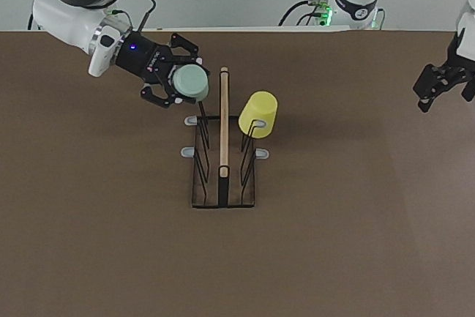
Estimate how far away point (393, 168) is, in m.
1.00
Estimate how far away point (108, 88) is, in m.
1.12
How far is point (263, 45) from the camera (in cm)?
121.8
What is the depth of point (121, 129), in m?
1.05
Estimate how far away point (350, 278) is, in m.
0.86
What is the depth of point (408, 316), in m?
0.82
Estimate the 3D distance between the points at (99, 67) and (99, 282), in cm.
40.3
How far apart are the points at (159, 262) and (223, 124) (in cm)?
29.8
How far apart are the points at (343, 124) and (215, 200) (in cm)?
36.7
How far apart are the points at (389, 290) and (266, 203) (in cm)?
28.4
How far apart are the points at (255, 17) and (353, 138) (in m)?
1.12
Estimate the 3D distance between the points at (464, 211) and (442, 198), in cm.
4.9
